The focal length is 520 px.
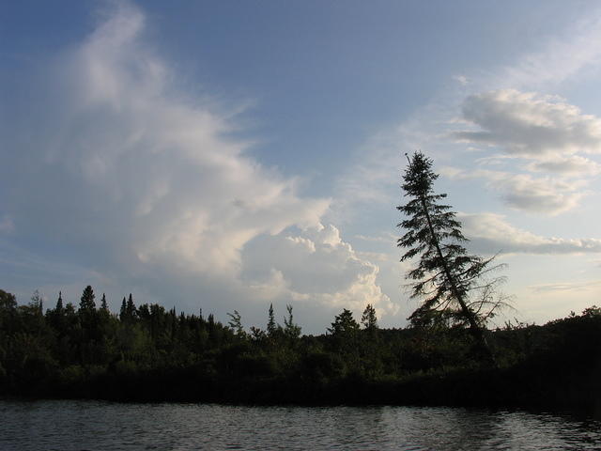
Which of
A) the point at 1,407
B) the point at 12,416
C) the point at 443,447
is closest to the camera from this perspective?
the point at 443,447

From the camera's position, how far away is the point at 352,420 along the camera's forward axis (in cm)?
4009

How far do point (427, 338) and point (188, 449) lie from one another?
94.8 ft

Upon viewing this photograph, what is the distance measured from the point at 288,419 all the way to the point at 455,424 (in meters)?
14.0

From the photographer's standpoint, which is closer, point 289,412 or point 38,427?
point 38,427

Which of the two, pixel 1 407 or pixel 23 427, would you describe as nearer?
pixel 23 427

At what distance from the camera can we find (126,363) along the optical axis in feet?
251

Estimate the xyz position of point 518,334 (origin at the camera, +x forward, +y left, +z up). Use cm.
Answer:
(5150, -2163, -1075)

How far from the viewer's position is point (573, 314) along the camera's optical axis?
44.6 meters

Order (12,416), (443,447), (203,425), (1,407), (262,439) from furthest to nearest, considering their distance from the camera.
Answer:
(1,407), (12,416), (203,425), (262,439), (443,447)

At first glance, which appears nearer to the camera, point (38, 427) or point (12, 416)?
point (38, 427)

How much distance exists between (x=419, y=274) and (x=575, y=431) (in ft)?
75.1

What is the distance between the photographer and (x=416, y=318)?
1949 inches

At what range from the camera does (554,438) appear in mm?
27953

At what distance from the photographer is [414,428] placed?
33906mm

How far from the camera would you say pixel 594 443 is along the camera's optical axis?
26.1 m

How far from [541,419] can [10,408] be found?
53452mm

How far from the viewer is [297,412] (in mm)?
47781

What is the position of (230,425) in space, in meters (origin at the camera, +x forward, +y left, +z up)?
(39.91, 5.37, -15.32)

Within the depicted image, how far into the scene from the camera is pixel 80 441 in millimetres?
32906

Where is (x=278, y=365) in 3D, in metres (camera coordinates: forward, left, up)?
(64.25, 2.73, -17.36)

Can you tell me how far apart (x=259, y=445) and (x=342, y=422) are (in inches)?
439

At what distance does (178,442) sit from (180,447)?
225 cm
